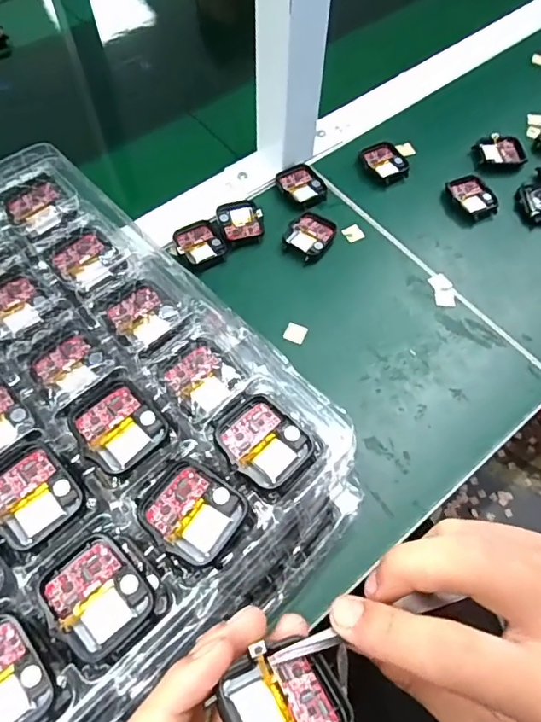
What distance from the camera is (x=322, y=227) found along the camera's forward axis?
0.440 m

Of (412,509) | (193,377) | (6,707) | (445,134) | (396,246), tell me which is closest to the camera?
(6,707)

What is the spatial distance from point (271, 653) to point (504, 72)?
2.019 feet

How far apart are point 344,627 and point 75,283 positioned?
0.774 ft

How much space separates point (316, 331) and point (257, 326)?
0.156ft

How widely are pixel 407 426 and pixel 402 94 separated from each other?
1.229 ft

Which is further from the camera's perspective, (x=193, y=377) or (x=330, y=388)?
(x=330, y=388)

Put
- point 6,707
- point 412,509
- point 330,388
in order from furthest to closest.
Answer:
point 330,388 > point 412,509 > point 6,707

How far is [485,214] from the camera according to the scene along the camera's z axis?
457mm

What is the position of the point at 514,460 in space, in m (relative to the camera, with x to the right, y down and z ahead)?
(0.544, 0.222, 1.127)

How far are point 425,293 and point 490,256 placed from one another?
0.079 metres

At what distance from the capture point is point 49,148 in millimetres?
332

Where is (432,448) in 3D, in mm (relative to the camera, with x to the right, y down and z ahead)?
(116, 63, 363)

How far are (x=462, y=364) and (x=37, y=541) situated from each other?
1.029 feet

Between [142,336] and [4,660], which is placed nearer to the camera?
[4,660]

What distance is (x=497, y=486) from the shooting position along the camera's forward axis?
1.094 m

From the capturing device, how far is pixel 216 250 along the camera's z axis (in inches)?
16.88

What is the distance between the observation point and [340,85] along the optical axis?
942 mm

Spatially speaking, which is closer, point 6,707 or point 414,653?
point 414,653

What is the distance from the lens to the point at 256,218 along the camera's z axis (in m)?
0.445

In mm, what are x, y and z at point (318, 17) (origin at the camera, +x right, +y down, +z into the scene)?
(35, -253, 371)

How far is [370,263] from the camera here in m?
0.435

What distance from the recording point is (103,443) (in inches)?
9.73
